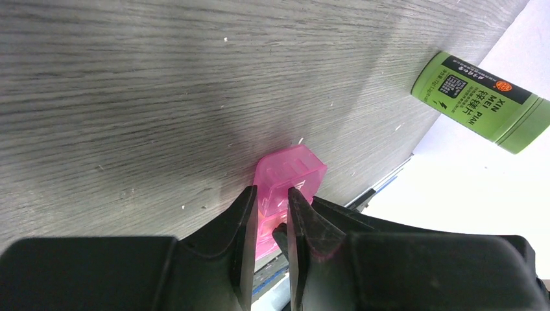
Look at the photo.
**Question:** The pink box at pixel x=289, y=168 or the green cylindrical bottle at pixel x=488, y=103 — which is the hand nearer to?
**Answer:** the pink box

